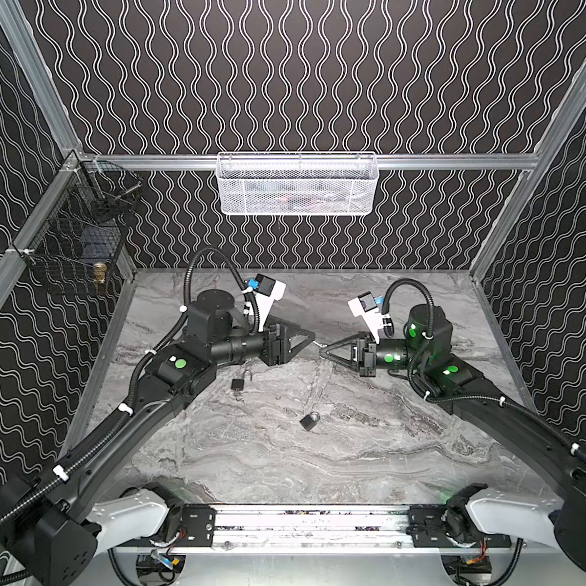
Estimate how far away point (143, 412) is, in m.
0.475
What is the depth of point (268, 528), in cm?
76.9
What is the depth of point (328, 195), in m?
0.964
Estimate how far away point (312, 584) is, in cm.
70.4
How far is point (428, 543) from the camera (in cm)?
73.7
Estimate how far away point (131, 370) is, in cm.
99.5
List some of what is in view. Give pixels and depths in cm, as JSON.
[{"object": "black padlock", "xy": [236, 384], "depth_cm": 95.9}, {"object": "aluminium base rail", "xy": [213, 529], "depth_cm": 75.4}, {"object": "brass fitting in basket", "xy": [99, 267], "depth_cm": 82.5}, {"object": "black padlock farther back", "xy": [308, 422], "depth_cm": 89.7}]
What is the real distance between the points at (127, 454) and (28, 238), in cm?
53.4
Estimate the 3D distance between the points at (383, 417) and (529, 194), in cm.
72.6
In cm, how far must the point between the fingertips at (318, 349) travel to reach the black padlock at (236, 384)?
34.7
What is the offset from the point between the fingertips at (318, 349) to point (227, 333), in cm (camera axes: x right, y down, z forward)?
-15.4, -3.9, -12.7
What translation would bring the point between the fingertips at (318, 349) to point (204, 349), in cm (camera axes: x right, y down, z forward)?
-18.4, -1.7, -15.3
